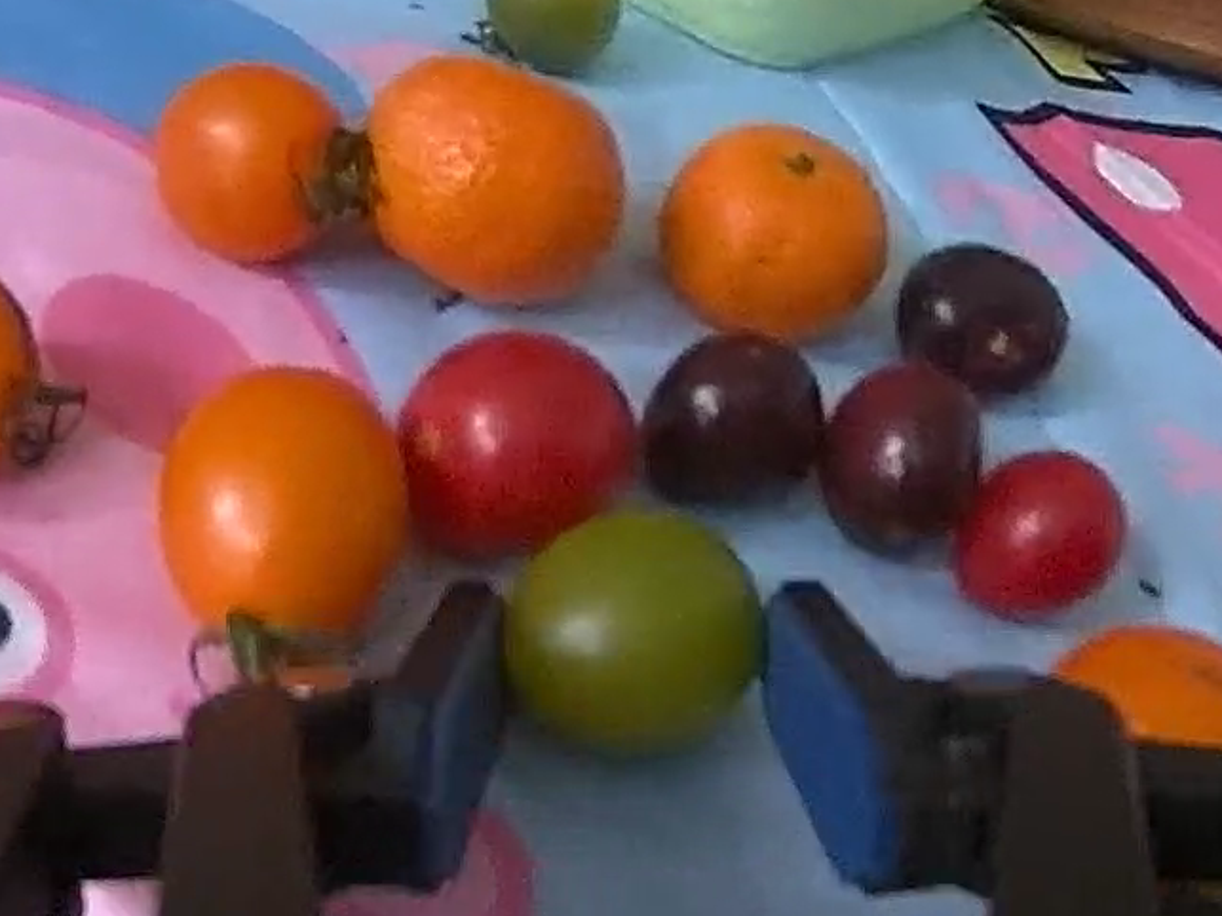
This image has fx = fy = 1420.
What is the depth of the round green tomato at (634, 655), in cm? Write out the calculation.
True size ≈ 2.7 cm
Edge pixels: (626, 504), (641, 757)
Size in the image = √((641 − 626)² + (757 − 504)²) = 253 px
Distance from the camera = focal length × true size / size in the image = 1420 × 2.7 / 253 = 15.2 cm
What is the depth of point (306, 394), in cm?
15.8
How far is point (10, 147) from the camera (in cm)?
20.9
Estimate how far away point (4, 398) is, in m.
0.15
